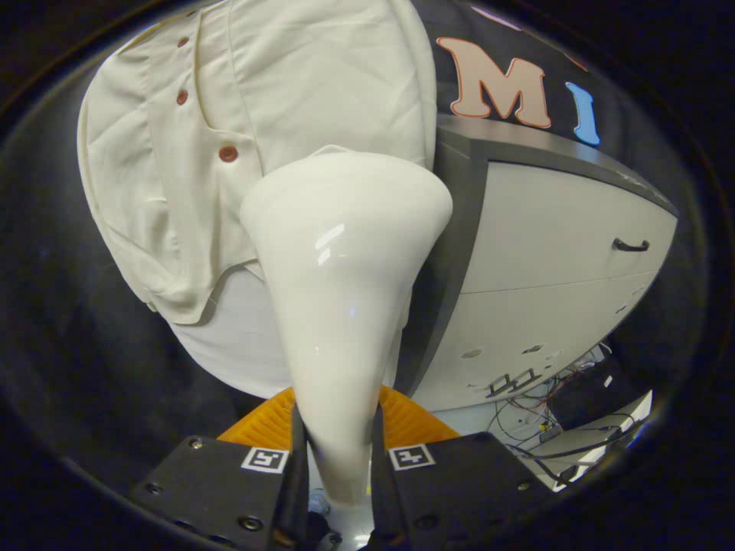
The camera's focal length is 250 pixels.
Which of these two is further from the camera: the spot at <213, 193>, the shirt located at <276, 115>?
That would be the spot at <213, 193>.
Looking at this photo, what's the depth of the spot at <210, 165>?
15 cm.
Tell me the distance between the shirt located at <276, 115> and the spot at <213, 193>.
Looks like 9 cm.
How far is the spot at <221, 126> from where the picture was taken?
13 cm, roughly.
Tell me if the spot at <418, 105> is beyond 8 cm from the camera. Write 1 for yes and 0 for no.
1
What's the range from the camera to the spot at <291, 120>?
Roughly 14 cm.
